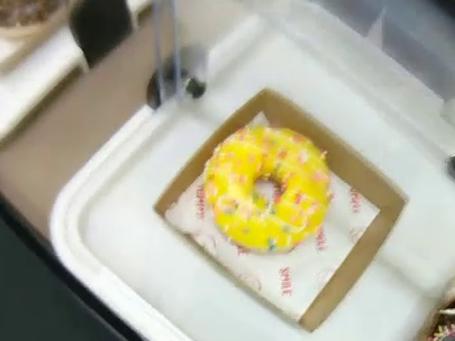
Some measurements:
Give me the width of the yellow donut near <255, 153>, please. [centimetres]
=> 8.9 centimetres
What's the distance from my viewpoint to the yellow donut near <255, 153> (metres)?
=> 0.335 metres
